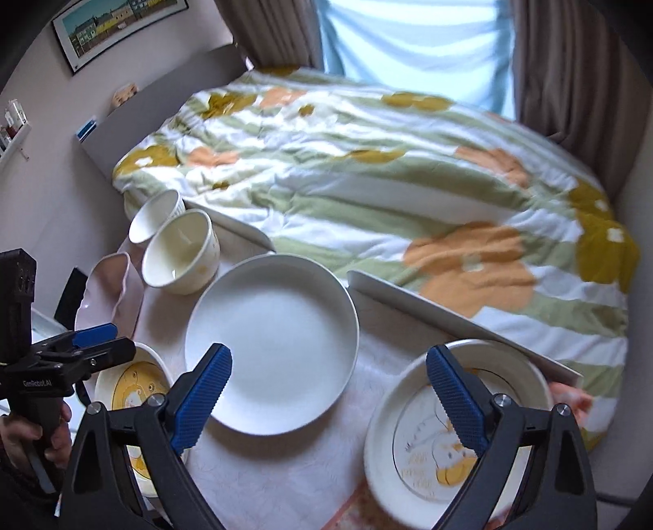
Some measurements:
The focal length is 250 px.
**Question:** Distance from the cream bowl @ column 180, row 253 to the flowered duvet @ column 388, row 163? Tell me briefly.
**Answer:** Straight line: 41.6 cm.

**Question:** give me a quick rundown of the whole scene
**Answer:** Bowls and plates sit on a light surface in front of a bed with a striped, flowered cover. Dark gripper jaws with blue pads reach in from the bottom, and a hand is visible at the lower left. Behind the bed there's a window with brown curtains, plus a framed picture on the wall.

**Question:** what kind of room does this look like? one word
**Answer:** Bedroom

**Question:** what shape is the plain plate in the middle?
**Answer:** It's round.

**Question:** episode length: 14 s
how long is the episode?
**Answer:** 14 seconds

